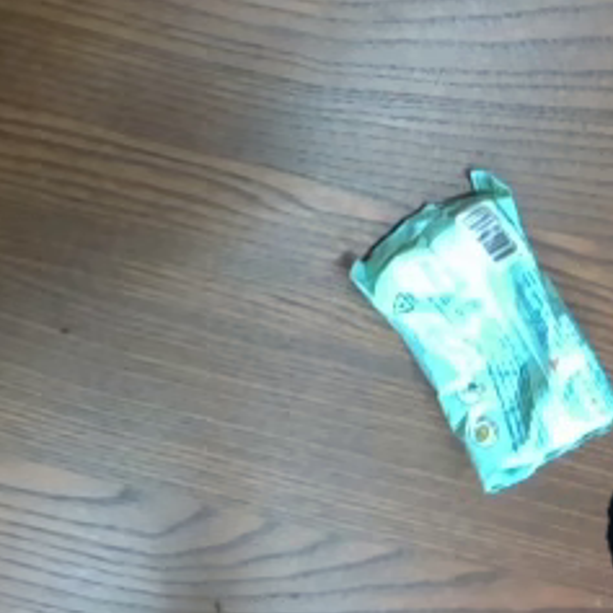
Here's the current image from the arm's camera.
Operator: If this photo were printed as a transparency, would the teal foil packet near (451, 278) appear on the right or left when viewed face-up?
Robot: right
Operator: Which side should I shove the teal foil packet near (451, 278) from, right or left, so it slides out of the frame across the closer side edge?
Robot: left
